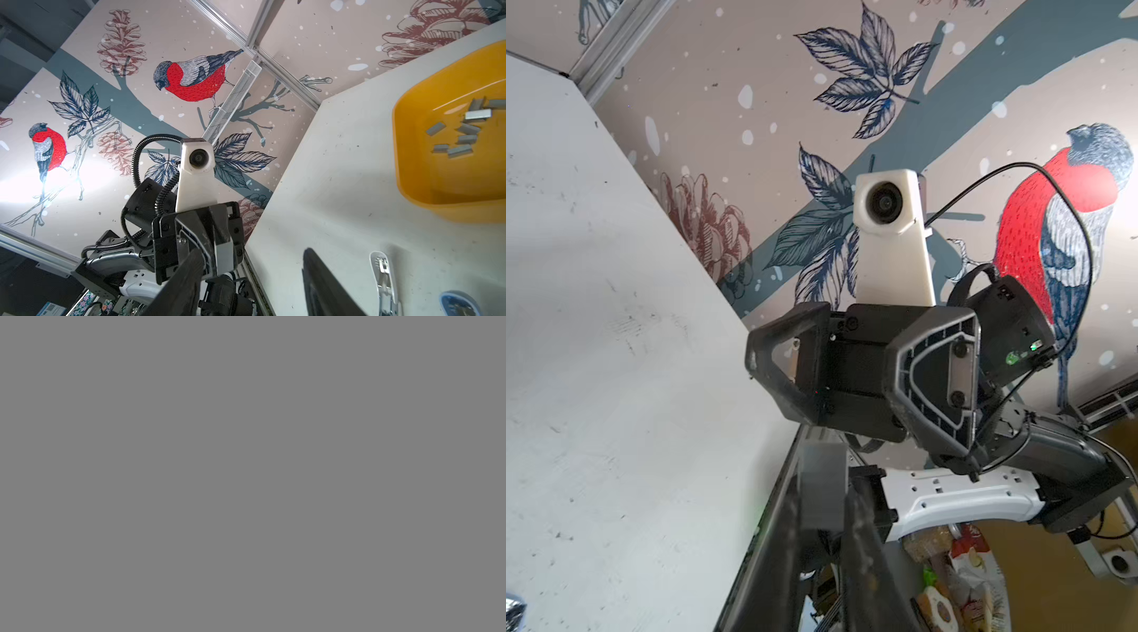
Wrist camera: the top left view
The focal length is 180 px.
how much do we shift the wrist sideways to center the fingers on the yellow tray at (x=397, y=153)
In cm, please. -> 24.5 cm right
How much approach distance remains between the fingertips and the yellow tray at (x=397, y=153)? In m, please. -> 0.202 m
